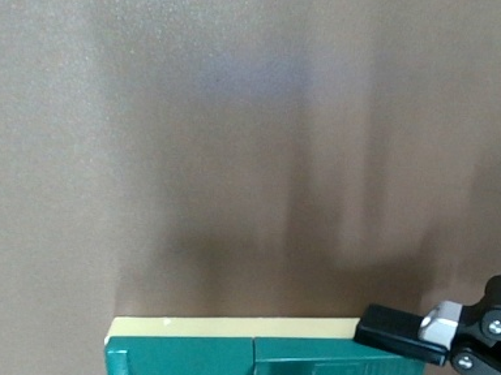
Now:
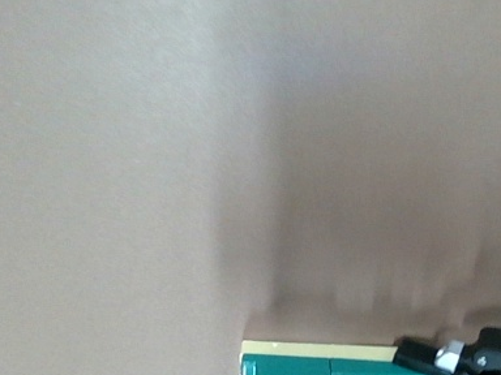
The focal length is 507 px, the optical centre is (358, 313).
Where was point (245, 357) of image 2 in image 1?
[114, 342]
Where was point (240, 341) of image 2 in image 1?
[110, 318]
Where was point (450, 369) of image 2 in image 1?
[444, 344]
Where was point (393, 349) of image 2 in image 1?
[353, 320]
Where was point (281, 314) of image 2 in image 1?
[173, 275]
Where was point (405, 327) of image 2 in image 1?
[370, 287]
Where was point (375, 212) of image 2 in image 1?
[311, 96]
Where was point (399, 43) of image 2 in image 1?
out of view
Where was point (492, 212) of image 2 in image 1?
[496, 98]
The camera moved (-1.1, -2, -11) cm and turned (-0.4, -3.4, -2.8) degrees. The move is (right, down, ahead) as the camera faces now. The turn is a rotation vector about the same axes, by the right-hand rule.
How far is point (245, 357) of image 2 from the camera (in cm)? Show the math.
Same point in image 1: (114, 342)
Lens distortion: small
Corrected for the turn = (114, 342) rotated by (0.4, 3.4, 2.8) degrees = (149, 327)
Shift in x = 149 − 245 = -96 px
Pixels from centre = 149 − 358 = -209 px
Depth = (focal length × move right − pixels from centre × move ahead) / shift = (507 × (-1.1) − (-209) × (-11)) / (-96) = (-557.7 − 2299) / (-96) = -2856.7 / (-96) = 29.8 cm
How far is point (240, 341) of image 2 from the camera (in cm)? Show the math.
Same point in image 1: (110, 318)
Lens distortion: small
Corrected for the turn = (110, 318) rotated by (0.4, 3.4, 2.8) degrees = (146, 303)
Shift in x = 146 − 240 = -94 px
Pixels from centre = 146 − 358 = -212 px
Depth = (focal length × move right − pixels from centre × move ahead) / shift = (507 × (-1.1) − (-212) × (-11)) / (-94) = (-557.7 − 2332) / (-94) = -2889.7 / (-94) = 30.7 cm
